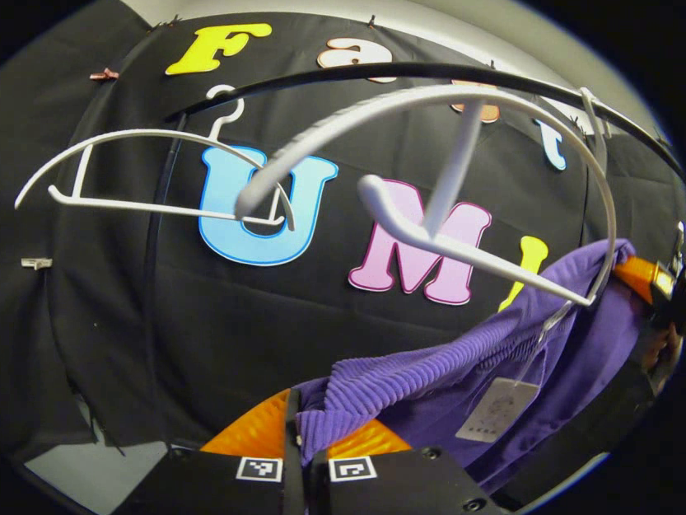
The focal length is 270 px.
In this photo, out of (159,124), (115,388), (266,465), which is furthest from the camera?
(115,388)

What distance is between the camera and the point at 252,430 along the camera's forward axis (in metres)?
0.081

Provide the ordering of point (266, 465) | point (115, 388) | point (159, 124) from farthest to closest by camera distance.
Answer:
point (115, 388)
point (159, 124)
point (266, 465)

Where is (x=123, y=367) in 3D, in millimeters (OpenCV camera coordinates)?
(-674, 393, 543)

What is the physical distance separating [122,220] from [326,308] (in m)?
0.587

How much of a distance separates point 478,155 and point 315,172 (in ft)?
1.509

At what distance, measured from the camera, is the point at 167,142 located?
49.1cm

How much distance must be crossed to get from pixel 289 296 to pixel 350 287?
14.1 cm

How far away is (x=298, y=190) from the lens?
0.551m

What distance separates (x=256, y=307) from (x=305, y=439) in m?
0.529

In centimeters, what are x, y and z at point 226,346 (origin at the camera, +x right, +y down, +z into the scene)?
(-28.1, 25.1, 57.0)

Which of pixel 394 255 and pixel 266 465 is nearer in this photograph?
pixel 266 465

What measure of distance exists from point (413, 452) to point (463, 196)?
2.235ft

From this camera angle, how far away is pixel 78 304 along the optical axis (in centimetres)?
48.0

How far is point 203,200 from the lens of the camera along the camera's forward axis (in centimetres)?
51.9

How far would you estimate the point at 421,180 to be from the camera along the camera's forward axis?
60.2 cm

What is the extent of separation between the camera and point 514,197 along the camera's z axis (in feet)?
2.146

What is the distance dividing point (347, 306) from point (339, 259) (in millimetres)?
129

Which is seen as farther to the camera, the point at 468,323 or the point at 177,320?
the point at 468,323

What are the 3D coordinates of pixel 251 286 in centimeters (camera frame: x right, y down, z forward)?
(-20.4, 7.3, 56.2)

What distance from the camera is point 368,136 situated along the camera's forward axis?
0.568 m

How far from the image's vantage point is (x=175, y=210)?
0.229m

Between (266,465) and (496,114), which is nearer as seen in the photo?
(266,465)
